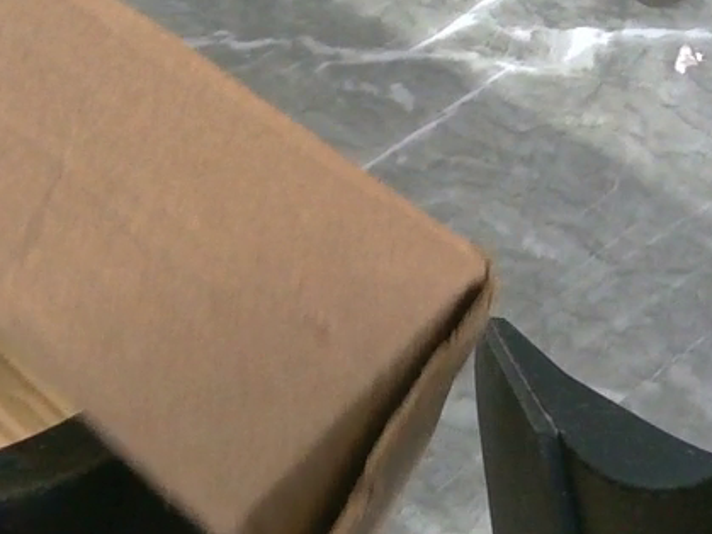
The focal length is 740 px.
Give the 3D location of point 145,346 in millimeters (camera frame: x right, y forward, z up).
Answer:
(-24, 87, -9)

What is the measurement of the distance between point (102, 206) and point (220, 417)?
32mm

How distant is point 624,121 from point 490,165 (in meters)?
0.04

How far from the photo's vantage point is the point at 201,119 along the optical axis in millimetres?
105

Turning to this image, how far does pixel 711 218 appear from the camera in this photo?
213 mm

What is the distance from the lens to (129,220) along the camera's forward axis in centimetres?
9.5

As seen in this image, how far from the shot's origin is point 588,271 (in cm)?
21.5

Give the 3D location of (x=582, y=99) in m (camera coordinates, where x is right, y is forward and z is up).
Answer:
(0.067, 0.214, 0.050)

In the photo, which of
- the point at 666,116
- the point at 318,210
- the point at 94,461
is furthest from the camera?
the point at 666,116

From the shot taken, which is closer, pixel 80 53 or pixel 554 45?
pixel 80 53

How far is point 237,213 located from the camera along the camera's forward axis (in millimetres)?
98

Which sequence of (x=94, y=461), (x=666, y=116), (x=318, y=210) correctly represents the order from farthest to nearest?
(x=666, y=116)
(x=318, y=210)
(x=94, y=461)

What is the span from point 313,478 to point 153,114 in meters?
0.05

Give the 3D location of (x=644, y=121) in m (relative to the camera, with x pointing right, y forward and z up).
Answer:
(0.086, 0.214, 0.043)

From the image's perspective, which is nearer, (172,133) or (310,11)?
(172,133)

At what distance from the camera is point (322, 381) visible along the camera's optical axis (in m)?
0.09

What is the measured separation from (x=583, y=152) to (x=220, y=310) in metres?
0.15

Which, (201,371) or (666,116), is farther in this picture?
(666,116)

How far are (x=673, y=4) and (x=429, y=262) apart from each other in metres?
0.16

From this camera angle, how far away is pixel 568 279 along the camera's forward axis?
21.5 cm

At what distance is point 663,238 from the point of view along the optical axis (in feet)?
0.70

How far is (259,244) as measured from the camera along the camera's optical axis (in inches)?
3.76
